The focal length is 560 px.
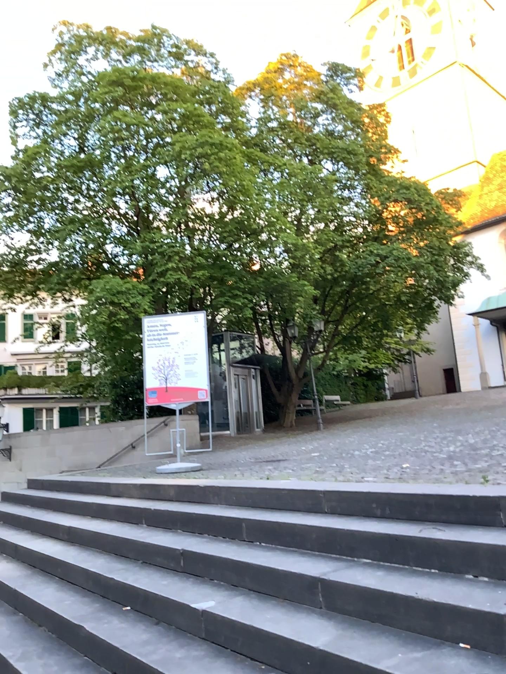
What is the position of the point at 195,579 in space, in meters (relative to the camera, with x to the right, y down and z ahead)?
(-0.34, 1.48, 3.32)

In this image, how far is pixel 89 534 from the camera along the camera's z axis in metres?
4.67

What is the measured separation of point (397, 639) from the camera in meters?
2.14

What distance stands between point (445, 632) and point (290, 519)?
1353 millimetres

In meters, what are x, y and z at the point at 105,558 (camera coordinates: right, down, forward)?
(-1.09, 1.70, 4.16)

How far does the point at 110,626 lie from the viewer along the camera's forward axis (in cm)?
309

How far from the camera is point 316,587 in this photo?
2.62 m

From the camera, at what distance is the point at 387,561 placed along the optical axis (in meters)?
2.72

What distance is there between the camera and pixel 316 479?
3.96 metres

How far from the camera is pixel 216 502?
4.29 metres

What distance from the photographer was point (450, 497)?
2.80 m

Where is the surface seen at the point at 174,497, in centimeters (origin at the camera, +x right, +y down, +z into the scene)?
(-67, 145, 482)

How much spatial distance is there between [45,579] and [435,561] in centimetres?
309

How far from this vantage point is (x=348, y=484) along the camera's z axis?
11.4ft
